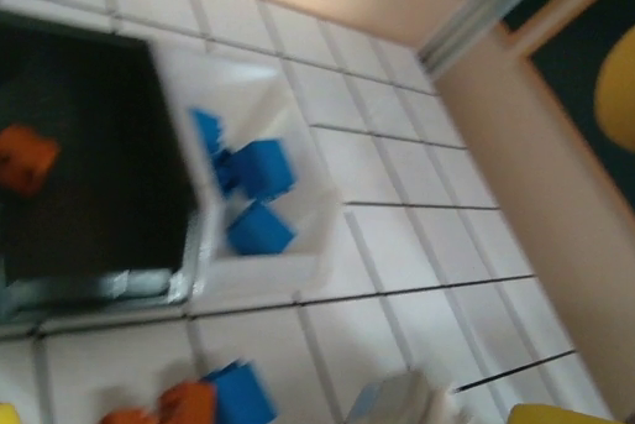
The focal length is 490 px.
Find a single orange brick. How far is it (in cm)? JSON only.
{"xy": [22, 156], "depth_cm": 29.6}
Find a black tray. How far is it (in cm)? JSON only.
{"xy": [95, 229], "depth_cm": 33.3}
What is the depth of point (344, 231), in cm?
47.2
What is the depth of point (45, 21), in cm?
29.9
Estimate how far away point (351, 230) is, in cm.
47.9
